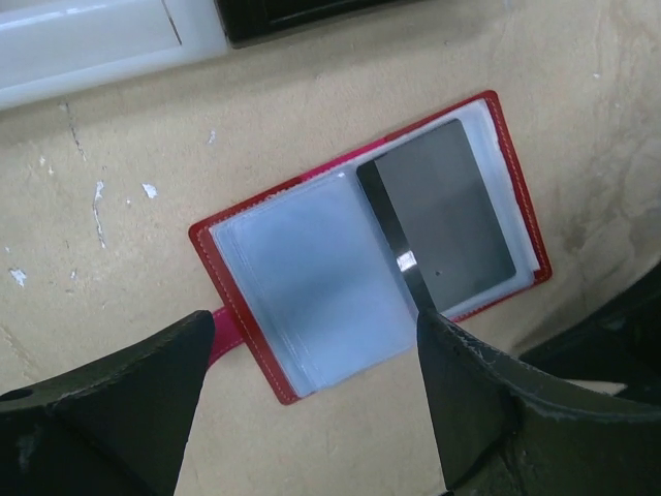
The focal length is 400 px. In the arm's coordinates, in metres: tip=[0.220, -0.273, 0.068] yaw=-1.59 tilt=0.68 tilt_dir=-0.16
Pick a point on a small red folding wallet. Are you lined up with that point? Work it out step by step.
Small red folding wallet: at (324, 266)
Where the gripper would land if lowered straight down: (306, 288)
Error right in the image ≈ 0.009 m
Error up in the image ≈ 0.010 m
Image right, in the arm's axes = (cos(yaw), sin(yaw)) = (cos(-1.59), sin(-1.59)) = (-0.019, -1.000)
Image up, in the arm's axes = (-sin(yaw), cos(yaw)) = (1.000, -0.019)
Move = error right × image right + error up × image up = 0.009 × (-0.019, -1.000) + 0.010 × (1.000, -0.019) = (0.010, -0.009) m
New position = tip + move = (0.220, -0.273) + (0.010, -0.009) = (0.230, -0.282) m
Length of the move = √(0.010² + (-0.009)²) = 0.013 m
Lined up (within 0.02 m)? 0.013 < 0.02, so yes
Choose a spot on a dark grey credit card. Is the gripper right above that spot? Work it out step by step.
Dark grey credit card: at (426, 190)
Where the gripper would land if lowered straight down: (306, 288)
Error right in the image ≈ 0.057 m
Error up in the image ≈ 0.046 m
Image right, in the arm's axes = (cos(yaw), sin(yaw)) = (cos(-1.59), sin(-1.59)) = (-0.019, -1.000)
Image up, in the arm's axes = (-sin(yaw), cos(yaw)) = (1.000, -0.019)
Move = error right × image right + error up × image up = 0.057 × (-0.019, -1.000) + 0.046 × (1.000, -0.019) = (0.045, -0.058) m
New position = tip + move = (0.220, -0.273) + (0.045, -0.058) = (0.265, -0.331) m
Length of the move = √(0.045² + (-0.058)²) = 0.073 m
Lined up (within 0.02 m)? 0.073 ≥ 0.02, so no
